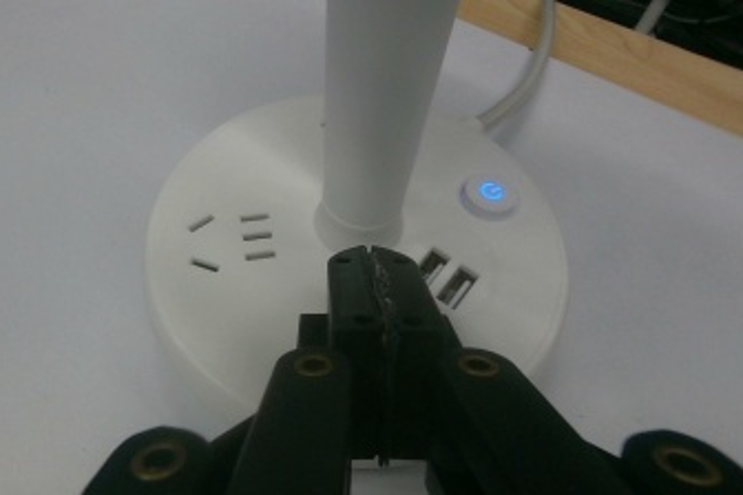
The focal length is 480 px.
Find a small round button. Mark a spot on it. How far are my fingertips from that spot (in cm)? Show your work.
Where the fingertips would meet: pixel (357, 292), depth ≈ 11.2 cm
Small round button: pixel (487, 193), depth ≈ 13.8 cm
Ahead = object depth − fingertip depth = 13.8 − 11.2 = 2.6 cm
Right of the fingertips ≈ 3.9 cm
Down from the fingertips ≈ -2.7 cm
Distance = √(ahead² + right² + down²) = √(2.6² + 3.9² + (-2.7)²) = 5.4 cm
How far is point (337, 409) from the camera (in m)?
0.06
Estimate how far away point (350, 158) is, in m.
0.09
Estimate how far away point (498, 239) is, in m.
0.13
